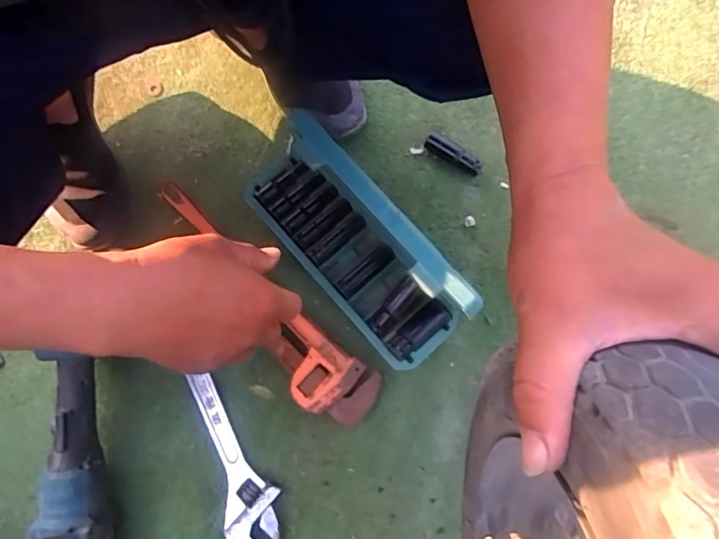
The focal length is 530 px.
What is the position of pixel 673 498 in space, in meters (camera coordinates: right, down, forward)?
(0.088, 0.064, 0.148)

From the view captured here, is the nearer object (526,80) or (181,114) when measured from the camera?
(526,80)

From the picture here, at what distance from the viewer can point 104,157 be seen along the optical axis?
25.52 inches

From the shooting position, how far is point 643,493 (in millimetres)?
159

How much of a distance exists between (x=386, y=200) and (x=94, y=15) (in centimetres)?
28.9

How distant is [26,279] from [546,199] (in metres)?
0.270

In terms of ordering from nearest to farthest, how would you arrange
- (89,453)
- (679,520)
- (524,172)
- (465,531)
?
(679,520) < (524,172) < (465,531) < (89,453)

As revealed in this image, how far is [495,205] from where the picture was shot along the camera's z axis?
25.94 inches

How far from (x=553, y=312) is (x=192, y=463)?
0.509 meters

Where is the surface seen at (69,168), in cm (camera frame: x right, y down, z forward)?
(-33.7, -11.7, 61.4)

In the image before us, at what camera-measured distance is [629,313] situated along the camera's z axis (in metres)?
0.213

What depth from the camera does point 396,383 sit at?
617 millimetres

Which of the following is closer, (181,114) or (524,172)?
(524,172)

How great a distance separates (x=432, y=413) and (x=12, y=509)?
1.608ft

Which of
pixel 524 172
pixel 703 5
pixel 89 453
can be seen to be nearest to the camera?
pixel 524 172

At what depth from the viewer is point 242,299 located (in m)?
0.353

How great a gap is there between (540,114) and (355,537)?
50.2 cm

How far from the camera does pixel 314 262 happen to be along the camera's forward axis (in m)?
0.616

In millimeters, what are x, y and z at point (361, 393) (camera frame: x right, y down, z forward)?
(2, 140, 592)

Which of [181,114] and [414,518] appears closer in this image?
[414,518]

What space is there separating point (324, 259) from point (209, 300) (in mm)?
294

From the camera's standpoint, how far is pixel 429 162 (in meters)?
0.672

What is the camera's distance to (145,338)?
32.0 centimetres
